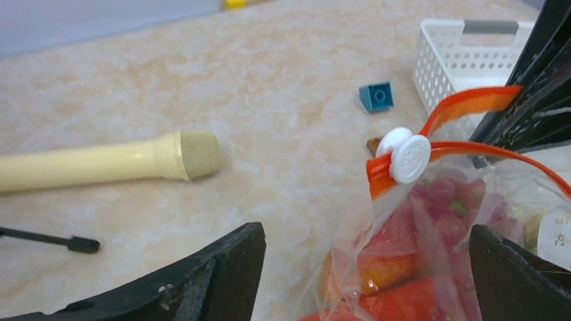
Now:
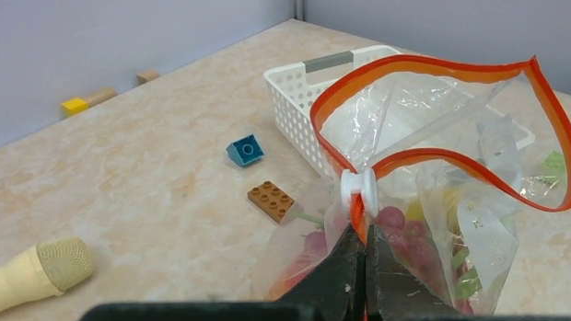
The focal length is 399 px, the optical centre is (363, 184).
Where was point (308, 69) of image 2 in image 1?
[466, 30]
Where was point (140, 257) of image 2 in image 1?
[258, 169]
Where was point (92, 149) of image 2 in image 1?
[240, 49]
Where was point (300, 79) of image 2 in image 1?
[454, 38]
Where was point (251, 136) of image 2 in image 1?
[387, 83]
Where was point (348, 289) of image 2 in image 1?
on the gripper
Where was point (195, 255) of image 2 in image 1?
[305, 185]
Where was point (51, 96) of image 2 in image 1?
out of view
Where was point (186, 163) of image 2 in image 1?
[318, 90]
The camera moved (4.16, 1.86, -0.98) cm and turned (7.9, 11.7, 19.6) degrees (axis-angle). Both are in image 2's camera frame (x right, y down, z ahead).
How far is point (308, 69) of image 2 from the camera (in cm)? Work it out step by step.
In image 1: (466, 30)
Lens distortion: small
Without the rotation = (466, 30) rotated by (-7.9, -11.7, -19.6) degrees = (337, 81)
Parallax in x = 337 - 308 = 29 px
Pixels from centre = 337 - 363 = -26 px
Depth = (focal length * move right - pixels from centre * move ahead) / parallax = (399 * 4.16 - (-26) * (-0.98)) / 29 = (1659.84 - 25.48) / 29 = 1634.36 / 29 = 56.4 cm
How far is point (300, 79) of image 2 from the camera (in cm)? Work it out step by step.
In image 1: (454, 38)
Lens distortion: small
Without the rotation = (454, 38) rotated by (-7.9, -11.7, -19.6) degrees = (329, 91)
Parallax in x = 329 - 300 = 29 px
Pixels from centre = 329 - 363 = -34 px
Depth = (focal length * move right - pixels from centre * move ahead) / parallax = (399 * 4.16 - (-34) * (-0.98)) / 29 = (1659.84 - 33.32) / 29 = 1626.52 / 29 = 56.1 cm
